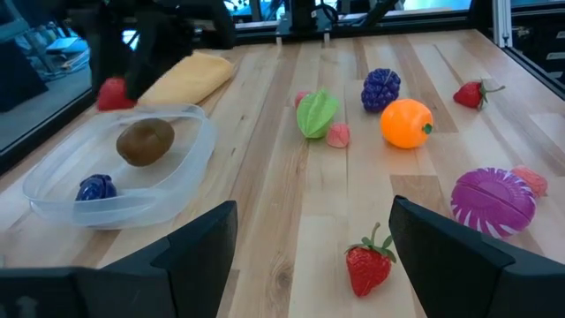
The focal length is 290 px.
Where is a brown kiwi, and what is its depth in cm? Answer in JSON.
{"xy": [145, 140], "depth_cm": 31.7}
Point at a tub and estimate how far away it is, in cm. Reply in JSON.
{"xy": [124, 172], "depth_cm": 34.4}
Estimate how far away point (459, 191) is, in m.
0.232
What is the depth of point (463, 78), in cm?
43.7
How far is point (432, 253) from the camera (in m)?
0.080
